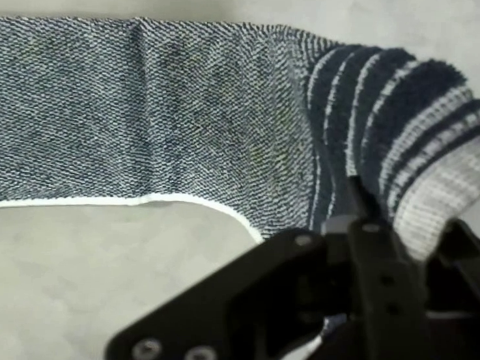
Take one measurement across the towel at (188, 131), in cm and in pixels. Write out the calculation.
Physical size ≈ 15.1 cm
Edges: (183, 200), (198, 23)
Size in pixels = √((198 - 183)² + (200 - 23)²) = 178 px
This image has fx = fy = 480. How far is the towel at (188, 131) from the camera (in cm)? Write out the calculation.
Distance from the camera = focal length · physical size / size in pixels = 480 · 15.1 / 178 = 40.7 cm
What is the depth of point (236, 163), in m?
0.387
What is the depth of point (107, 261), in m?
0.444
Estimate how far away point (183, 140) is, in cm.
39.2
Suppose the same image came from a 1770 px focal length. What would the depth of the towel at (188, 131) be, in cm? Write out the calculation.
Distance from the camera = focal length · physical size / size in pixels = 1770 · 15.1 / 178 = 150.2 cm
